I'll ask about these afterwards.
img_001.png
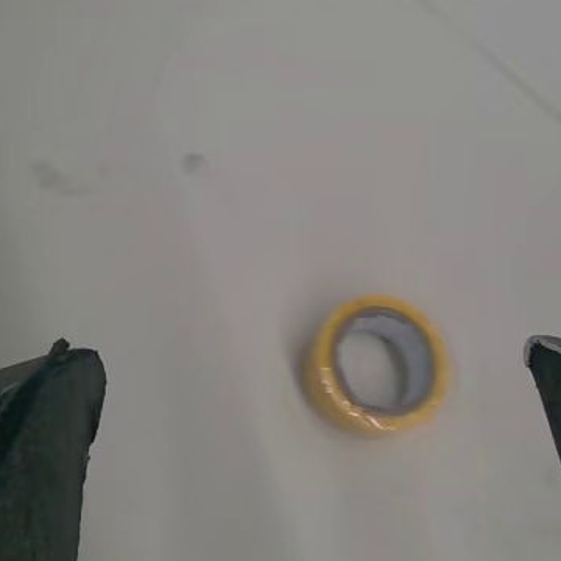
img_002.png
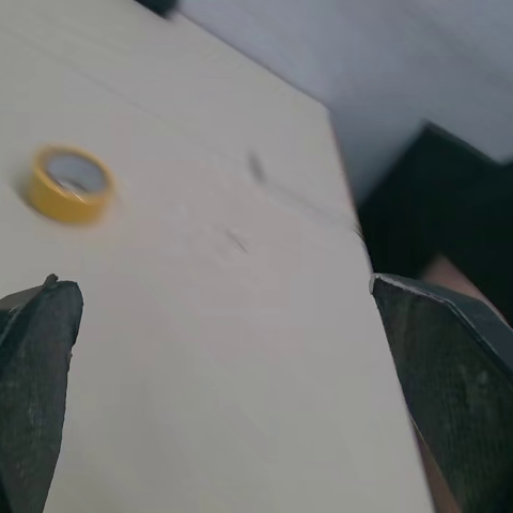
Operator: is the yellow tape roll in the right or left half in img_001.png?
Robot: right
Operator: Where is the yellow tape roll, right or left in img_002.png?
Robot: left
